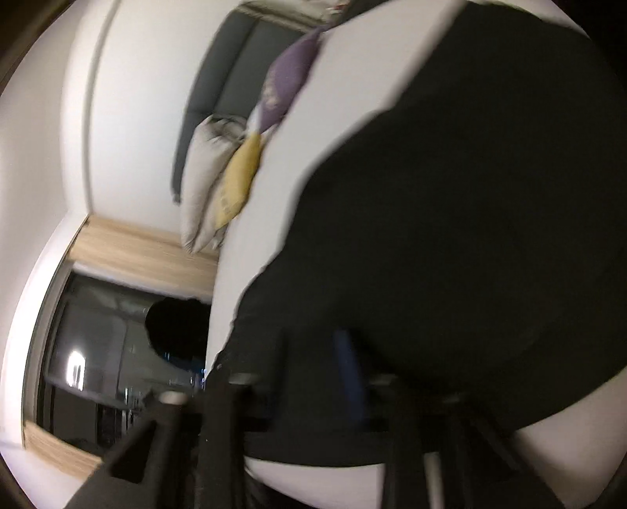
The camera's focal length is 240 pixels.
Prompt: camera to the point at column 175, row 347 distance pls
Response: 1.76m

Prompt: how far away is the point at column 115, row 246 from the camera in this shot
Response: 1.97m

Prompt: Of the point at column 280, row 101 and the point at column 225, row 77, which is a longer way from the camera?
Response: the point at column 225, row 77

Prompt: Could you estimate how far the point at column 133, row 160 is from the camera?
Response: 1.71m

